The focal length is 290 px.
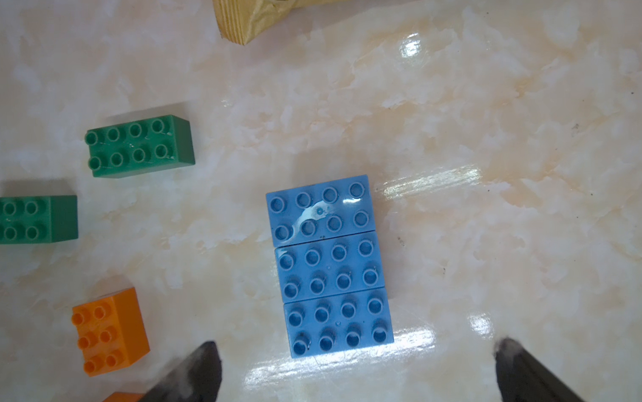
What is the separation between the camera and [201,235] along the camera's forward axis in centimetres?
23.0

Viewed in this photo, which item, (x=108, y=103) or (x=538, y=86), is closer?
(x=538, y=86)

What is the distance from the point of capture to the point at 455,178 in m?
0.197

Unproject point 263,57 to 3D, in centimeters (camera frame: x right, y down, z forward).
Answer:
(-4.2, -10.1, 22.1)

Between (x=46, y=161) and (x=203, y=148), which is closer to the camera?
(x=203, y=148)

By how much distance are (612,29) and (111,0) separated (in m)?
0.375

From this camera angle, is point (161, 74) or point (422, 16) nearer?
point (422, 16)

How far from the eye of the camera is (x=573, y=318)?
7.21 inches

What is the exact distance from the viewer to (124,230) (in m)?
0.241

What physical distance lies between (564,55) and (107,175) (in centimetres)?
33.5

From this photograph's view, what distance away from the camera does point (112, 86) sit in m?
0.242

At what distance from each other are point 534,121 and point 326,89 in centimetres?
15.2

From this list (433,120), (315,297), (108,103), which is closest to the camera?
(315,297)

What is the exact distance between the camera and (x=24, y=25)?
254mm

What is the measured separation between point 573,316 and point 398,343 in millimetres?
125

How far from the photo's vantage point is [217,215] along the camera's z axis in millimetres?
228

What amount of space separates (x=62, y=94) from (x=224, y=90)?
0.432 ft

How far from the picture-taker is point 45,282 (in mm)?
252

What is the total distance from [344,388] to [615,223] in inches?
8.79

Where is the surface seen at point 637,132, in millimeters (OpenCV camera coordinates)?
(222, -45, 175)

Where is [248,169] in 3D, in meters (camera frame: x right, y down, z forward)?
(-0.053, -0.023, 0.224)

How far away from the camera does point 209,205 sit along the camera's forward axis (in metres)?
0.229

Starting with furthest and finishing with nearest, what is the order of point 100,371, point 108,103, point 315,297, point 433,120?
point 108,103
point 100,371
point 433,120
point 315,297
